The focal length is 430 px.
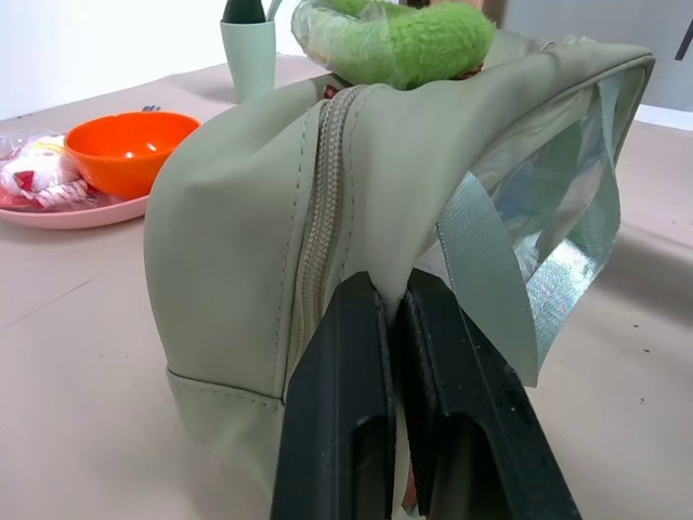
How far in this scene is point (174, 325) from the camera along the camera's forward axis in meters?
0.134

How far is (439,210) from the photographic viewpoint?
0.088 metres

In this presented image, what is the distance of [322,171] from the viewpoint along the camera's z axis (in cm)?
10.5

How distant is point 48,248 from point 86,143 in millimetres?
119

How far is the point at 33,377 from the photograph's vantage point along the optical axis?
234 mm

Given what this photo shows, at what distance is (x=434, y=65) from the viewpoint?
122mm

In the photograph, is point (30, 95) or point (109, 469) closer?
point (109, 469)

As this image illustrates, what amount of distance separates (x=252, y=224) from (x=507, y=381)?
76 mm

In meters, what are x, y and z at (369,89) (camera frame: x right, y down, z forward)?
(0.005, -0.044, 0.108)

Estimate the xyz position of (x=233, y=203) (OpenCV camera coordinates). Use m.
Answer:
(-0.031, -0.016, 0.114)

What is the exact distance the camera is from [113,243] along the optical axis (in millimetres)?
339

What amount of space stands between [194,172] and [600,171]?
165 millimetres

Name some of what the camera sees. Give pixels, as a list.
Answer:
- fuzzy ring (395, 37)
- orange bowl (122, 150)

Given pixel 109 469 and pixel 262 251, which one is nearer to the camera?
pixel 262 251

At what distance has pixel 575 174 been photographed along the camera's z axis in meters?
0.179

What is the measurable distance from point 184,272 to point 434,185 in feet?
0.257

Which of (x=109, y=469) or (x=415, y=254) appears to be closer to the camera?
(x=415, y=254)

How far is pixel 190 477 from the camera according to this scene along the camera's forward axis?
19.1cm
